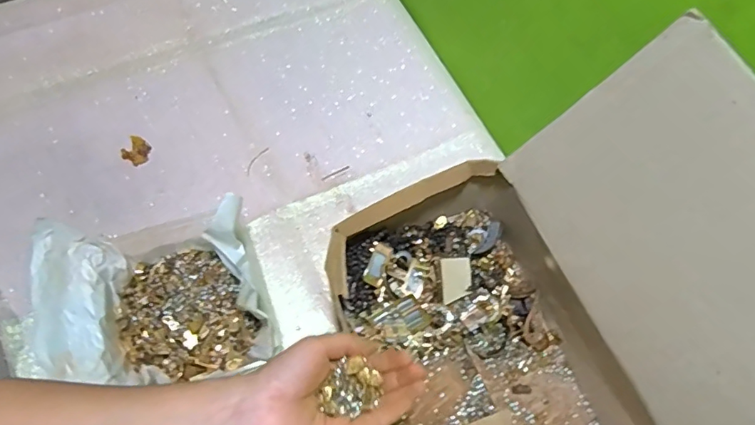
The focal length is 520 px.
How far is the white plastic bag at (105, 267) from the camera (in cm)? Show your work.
Edge pixels: (27, 324), (278, 324)
Physical span ≈ 24.5 cm
Span in the image = 278 - 27 = 251 px
Depth = focal length × physical span / span in the image = 520 × 24.5 / 251 = 50.8 cm
